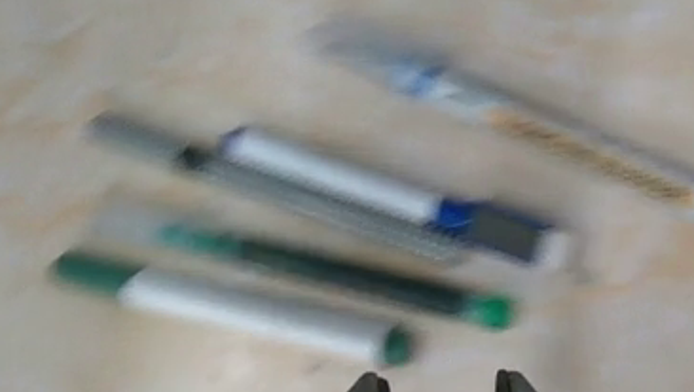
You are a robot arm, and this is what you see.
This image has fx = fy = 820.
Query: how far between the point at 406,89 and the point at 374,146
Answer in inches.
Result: 0.8 inches
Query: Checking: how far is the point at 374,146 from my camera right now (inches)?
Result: 9.9 inches
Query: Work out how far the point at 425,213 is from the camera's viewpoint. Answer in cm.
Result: 23.4 centimetres
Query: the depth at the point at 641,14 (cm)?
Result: 22.5 centimetres
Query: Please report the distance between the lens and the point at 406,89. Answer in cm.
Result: 24.4 centimetres
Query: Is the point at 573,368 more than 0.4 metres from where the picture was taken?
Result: no
